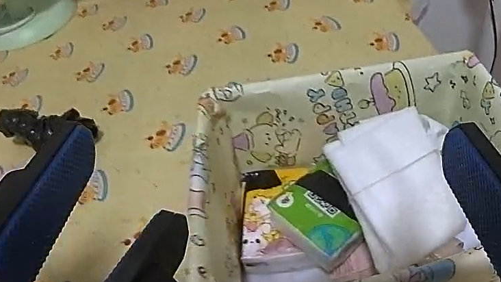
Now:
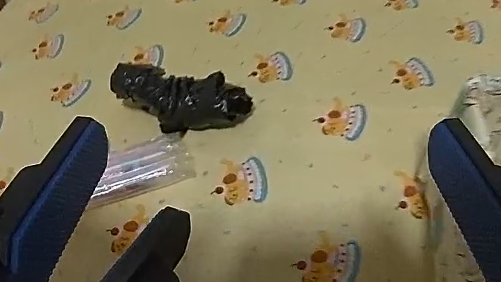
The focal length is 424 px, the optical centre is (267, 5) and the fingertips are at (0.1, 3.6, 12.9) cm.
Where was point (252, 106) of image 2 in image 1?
[99, 133]
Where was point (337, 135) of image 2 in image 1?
[161, 148]
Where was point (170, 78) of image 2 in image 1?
[41, 118]
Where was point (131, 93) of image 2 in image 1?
[13, 131]
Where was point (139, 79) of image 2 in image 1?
[15, 119]
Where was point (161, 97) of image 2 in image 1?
[31, 132]
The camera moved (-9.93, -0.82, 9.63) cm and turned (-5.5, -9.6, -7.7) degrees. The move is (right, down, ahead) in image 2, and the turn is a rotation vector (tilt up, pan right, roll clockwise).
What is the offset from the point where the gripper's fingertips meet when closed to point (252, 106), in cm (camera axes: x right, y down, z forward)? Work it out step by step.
In image 1: (99, 133)
Lens distortion: too large to triangulate
Estimated depth ≈ 30.9 cm
Right of the camera = (x - centre x) · depth / focal length = (252 - 267) · 30.9 / 424 = -1.1 cm
Down from the camera = (y - centre y) · depth / focal length = (106 - 5) · 30.9 / 424 = 7.4 cm
Offset = (right, down, depth) - fingertips = (-1.1, 7.4, 30.9) - (0.1, 3.6, 12.9) = (-1.2, 3.8, 18.0) cm
Between the fingers? no
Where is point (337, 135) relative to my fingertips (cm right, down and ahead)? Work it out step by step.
In image 1: (161, 148)
Lens distortion: too large to triangulate
Estimated depth ≈ 29.2 cm
Right of the camera ≈ 5.1 cm
Down from the camera ≈ 9.3 cm
Offset = (right, down, depth) - fingertips = (5.1, 9.3, 29.2) - (0.1, 3.6, 12.9) = (5.0, 5.7, 16.3) cm
Between the fingers? no
